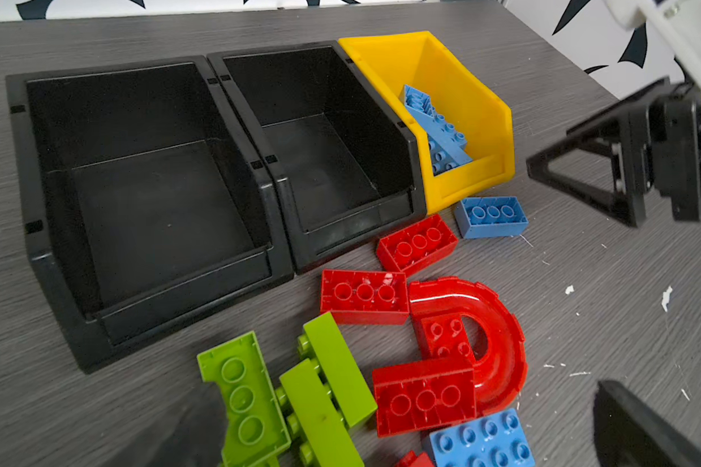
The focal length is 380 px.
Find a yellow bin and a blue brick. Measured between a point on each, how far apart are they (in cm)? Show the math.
Yellow bin: at (411, 59), depth ≈ 44.6 cm
Blue brick: at (478, 452), depth ≈ 23.8 cm
Gap in the image plane ≈ 30.0 cm
Depth gap = 44.6 − 23.8 = 20.8 cm
Total distance = √(gap in the image plane² + depth gap²) = √(30.0² + 20.8²) = 36.5 cm
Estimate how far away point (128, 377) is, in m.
0.233
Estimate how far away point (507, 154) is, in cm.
38.9
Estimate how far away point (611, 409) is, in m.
0.087
